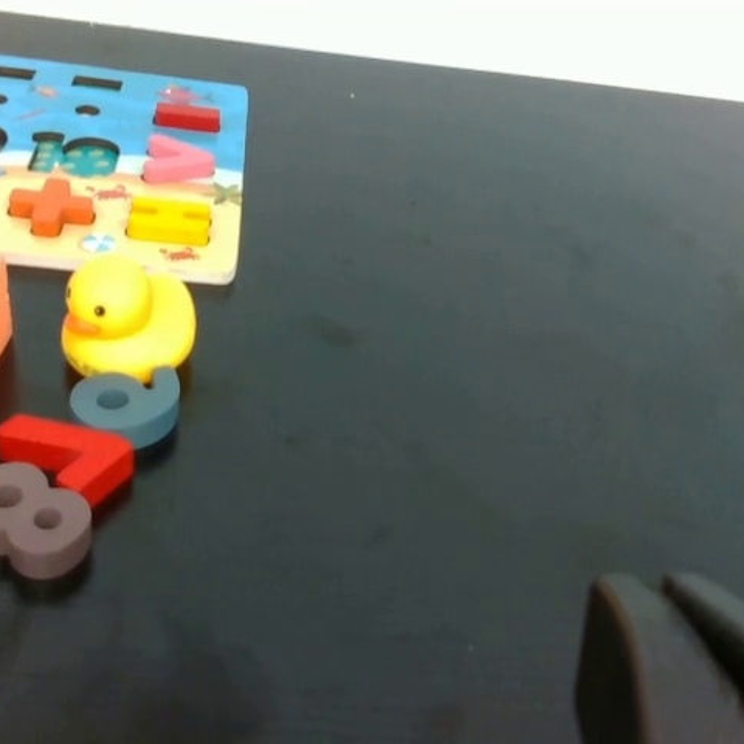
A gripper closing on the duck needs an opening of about 1.6 inches.
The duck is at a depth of 10.6 inches.
